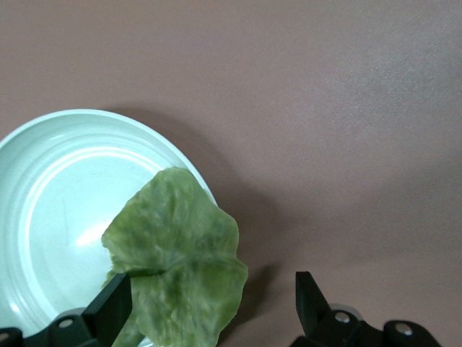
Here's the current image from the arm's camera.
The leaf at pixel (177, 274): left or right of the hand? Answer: left
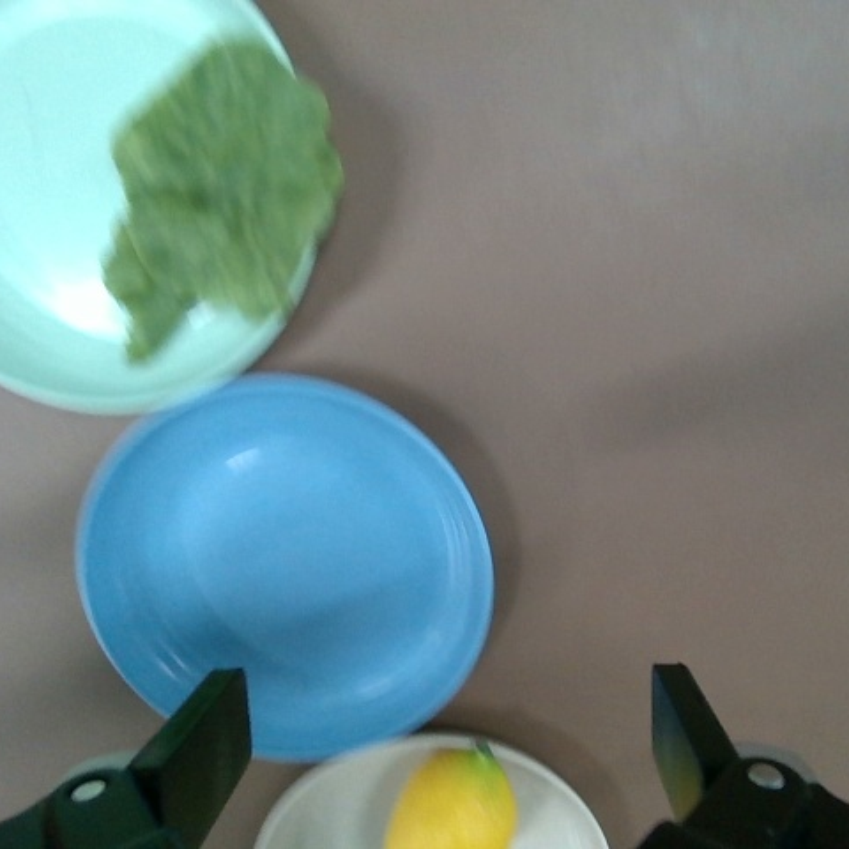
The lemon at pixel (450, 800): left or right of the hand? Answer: left
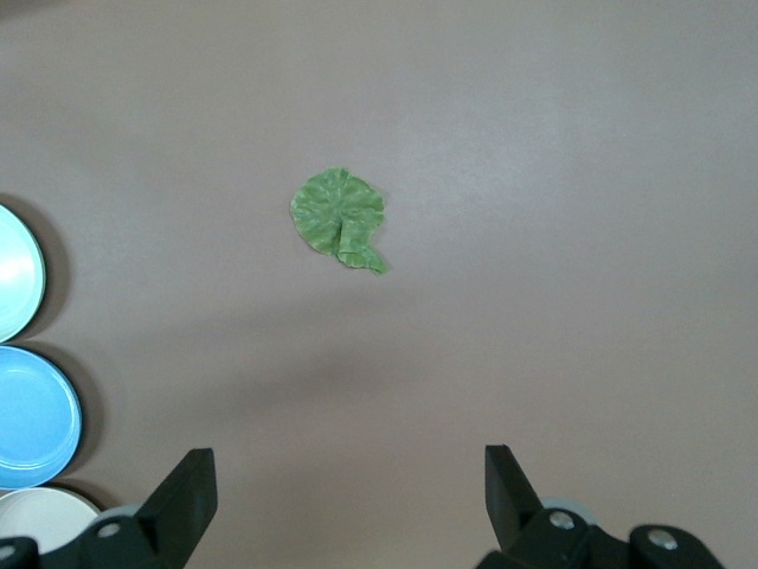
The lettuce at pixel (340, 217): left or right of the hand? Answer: left
